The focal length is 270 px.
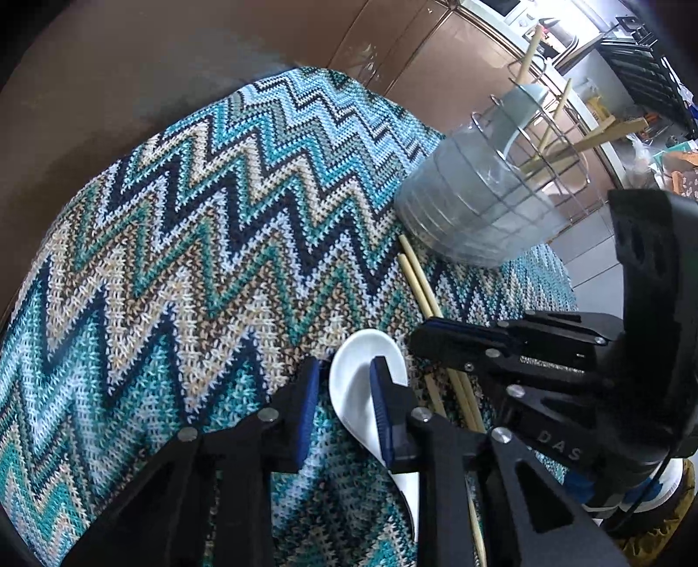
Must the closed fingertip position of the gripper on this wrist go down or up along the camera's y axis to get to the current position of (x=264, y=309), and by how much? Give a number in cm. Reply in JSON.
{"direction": "up", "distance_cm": 2.7}

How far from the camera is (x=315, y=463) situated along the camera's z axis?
102mm

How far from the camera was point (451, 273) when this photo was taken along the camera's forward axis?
197mm

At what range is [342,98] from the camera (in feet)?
0.795

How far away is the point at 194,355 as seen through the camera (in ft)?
0.321

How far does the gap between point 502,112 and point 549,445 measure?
6.21 inches

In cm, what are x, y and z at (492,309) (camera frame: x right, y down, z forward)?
(12.7, 1.4, 20.6)

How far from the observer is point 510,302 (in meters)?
0.226

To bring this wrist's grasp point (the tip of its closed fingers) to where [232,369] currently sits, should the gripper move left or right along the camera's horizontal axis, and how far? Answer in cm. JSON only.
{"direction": "left", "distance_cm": 4.8}

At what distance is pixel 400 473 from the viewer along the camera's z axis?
62mm

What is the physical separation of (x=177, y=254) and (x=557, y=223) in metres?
0.257

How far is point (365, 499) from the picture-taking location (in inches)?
4.06

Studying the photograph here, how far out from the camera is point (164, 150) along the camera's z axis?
124mm

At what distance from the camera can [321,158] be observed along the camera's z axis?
184mm

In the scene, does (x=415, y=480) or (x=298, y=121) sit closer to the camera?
(x=415, y=480)

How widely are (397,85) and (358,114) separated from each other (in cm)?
74.6

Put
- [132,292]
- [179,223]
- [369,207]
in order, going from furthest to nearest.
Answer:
[369,207] → [179,223] → [132,292]

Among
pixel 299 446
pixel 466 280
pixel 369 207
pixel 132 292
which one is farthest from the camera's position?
pixel 466 280

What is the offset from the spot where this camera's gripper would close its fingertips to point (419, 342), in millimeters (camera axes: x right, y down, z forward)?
(41, -8, 11)

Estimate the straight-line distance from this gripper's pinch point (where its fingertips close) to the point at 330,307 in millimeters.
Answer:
30

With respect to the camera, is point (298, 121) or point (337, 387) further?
point (298, 121)

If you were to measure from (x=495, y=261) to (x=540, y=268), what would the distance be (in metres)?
0.177

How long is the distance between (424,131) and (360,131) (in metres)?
0.120

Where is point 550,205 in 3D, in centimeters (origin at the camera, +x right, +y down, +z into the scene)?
(13.9, -6.0, 13.5)

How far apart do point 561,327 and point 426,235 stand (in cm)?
11.2

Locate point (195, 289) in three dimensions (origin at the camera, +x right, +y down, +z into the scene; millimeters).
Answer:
(-68, -2, 109)

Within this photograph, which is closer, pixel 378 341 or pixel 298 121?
pixel 378 341
